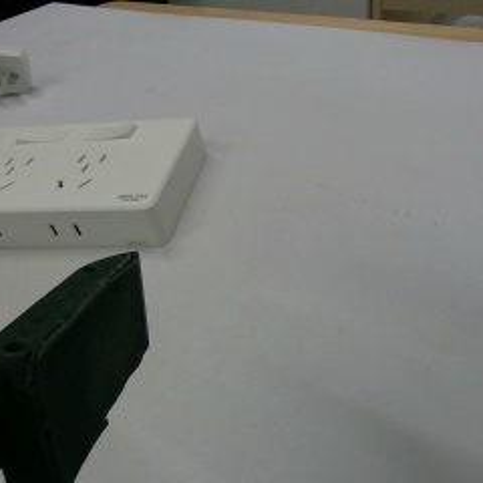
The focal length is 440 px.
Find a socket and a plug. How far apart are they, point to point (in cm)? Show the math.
Socket: pixel (53, 186), depth ≈ 21.9 cm
Plug: pixel (3, 61), depth ≈ 35.8 cm
Difference in the image plane ≈ 17.0 cm
Depth difference = 35.8 − 21.9 = 13.9 cm
Total distance = √(difference in the image plane² + depth difference²) = √(17.0² + 13.9²) = 22.0 cm
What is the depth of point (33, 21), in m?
0.560
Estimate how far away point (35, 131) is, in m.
0.265
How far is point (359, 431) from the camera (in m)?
0.138
